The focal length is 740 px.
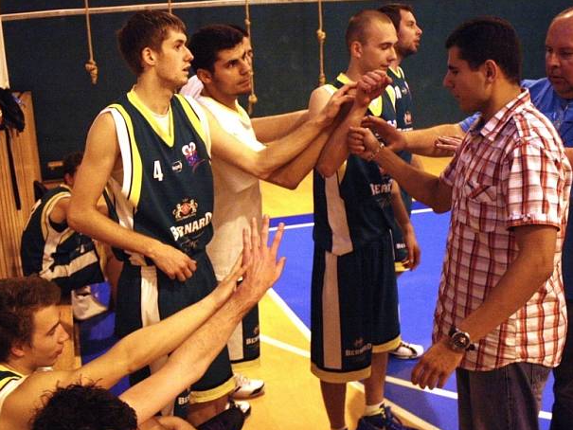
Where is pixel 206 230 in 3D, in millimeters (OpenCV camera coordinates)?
(-310, 61, 2865)

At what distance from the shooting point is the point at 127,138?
2606 mm

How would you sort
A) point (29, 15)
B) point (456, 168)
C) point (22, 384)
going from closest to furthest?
point (22, 384)
point (456, 168)
point (29, 15)

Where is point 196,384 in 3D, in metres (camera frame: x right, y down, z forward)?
(-0.35, 0.66, 2.87)

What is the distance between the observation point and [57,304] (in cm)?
232

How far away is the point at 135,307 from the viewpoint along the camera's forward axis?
8.96ft

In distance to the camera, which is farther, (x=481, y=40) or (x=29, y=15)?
(x=29, y=15)

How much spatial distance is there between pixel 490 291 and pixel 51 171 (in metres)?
7.58

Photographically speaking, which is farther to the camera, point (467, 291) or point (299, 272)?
point (299, 272)

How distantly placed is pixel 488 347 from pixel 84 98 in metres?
7.73

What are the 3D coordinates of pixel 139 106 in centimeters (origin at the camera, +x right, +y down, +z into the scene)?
(-54, -40, 270)

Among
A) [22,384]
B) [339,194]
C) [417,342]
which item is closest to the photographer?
[22,384]

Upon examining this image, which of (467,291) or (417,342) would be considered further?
(417,342)

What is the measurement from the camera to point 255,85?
964 centimetres

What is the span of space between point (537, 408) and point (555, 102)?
3.89ft

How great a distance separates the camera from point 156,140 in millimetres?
2668

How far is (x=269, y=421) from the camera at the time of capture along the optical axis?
144 inches

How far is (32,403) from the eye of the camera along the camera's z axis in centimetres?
197

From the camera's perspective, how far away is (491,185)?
2230 millimetres

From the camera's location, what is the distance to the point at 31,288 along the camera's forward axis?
2274mm

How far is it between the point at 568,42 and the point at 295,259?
11.9ft

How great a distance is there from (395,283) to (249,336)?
0.72 metres

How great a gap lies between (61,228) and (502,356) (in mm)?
2802
